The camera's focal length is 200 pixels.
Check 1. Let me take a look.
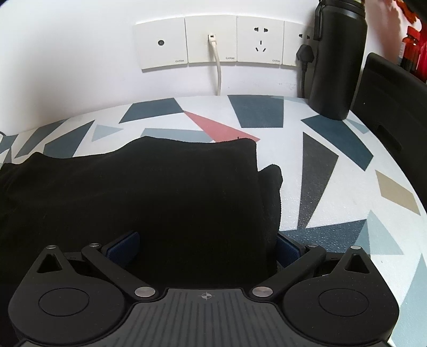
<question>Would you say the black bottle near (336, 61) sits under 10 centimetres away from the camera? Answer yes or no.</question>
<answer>No</answer>
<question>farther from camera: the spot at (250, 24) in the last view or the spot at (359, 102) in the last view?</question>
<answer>spot at (359, 102) in the last view</answer>
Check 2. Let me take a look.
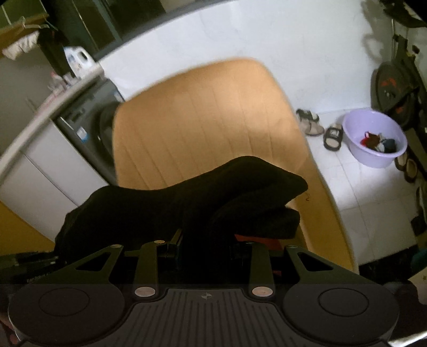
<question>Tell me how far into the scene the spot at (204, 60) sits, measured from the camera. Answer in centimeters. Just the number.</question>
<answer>106.7</answer>
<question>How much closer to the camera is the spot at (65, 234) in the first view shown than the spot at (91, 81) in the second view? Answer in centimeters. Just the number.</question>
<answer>93.4</answer>
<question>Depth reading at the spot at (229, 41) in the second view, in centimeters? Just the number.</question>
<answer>96.0</answer>
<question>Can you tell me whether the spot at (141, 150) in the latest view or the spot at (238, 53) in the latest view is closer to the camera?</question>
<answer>spot at (141, 150) in the latest view</answer>
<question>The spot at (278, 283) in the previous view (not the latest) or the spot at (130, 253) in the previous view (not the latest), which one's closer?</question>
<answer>spot at (278, 283) in the previous view (not the latest)</answer>
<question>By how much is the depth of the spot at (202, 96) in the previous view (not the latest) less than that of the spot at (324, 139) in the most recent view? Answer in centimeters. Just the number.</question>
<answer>71.4</answer>
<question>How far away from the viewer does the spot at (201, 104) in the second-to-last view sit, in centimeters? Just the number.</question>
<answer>30.8</answer>
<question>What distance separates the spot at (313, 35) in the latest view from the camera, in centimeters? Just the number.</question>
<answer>82.6</answer>
